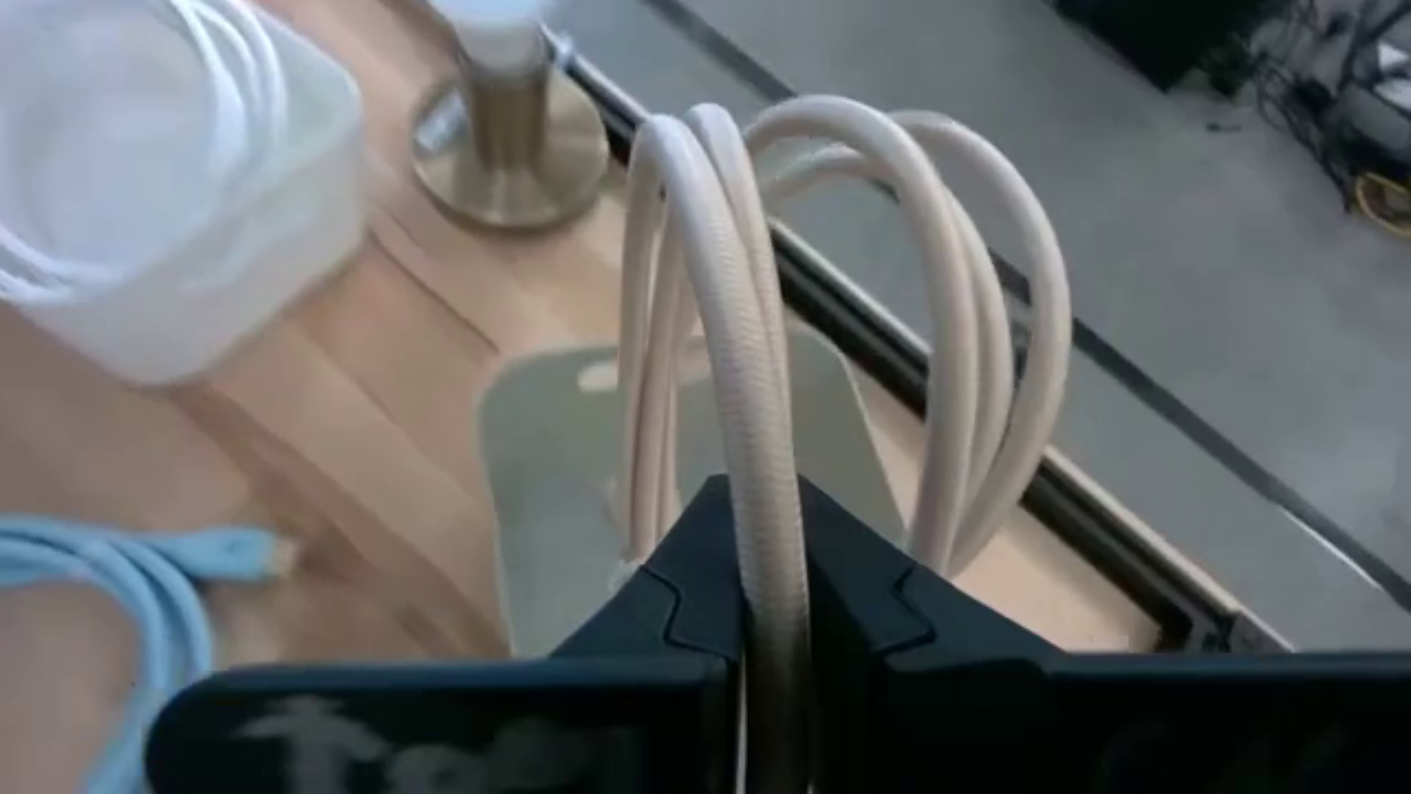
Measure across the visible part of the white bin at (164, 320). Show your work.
True span ~ 14.4 cm
Edge pixels: (109, 369), (350, 75)
Apparent span = sqrt((350 - 109)**2 + (369 - 75)**2) = 380 px
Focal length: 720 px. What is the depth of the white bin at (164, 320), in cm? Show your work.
Distance from the camera = focal length * true span / apparent span = 720 * 14.4 / 380 = 27.3 cm
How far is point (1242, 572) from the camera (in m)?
1.432
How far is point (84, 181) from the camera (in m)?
0.311
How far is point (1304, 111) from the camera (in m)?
2.125
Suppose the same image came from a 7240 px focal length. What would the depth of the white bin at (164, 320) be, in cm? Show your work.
Distance from the camera = focal length * true span / apparent span = 7240 * 14.4 / 380 = 274.4 cm
